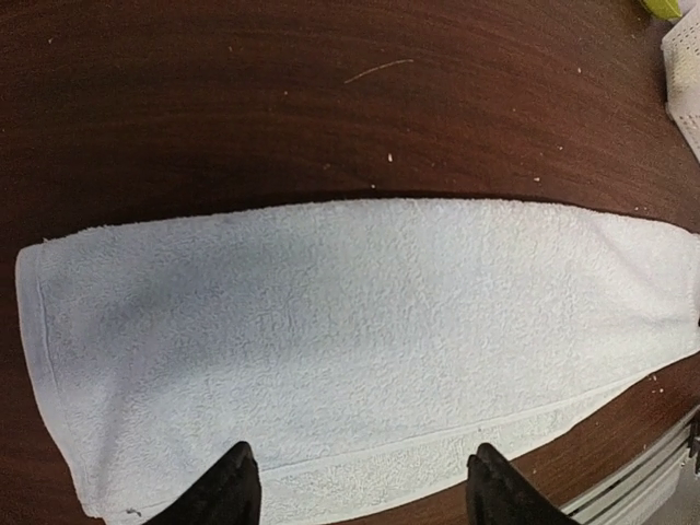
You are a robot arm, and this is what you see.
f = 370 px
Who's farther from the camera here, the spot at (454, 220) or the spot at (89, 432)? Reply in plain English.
The spot at (454, 220).

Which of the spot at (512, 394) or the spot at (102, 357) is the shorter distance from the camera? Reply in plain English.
That's the spot at (102, 357).

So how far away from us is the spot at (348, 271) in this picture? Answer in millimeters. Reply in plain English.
Its depth is about 192 mm.

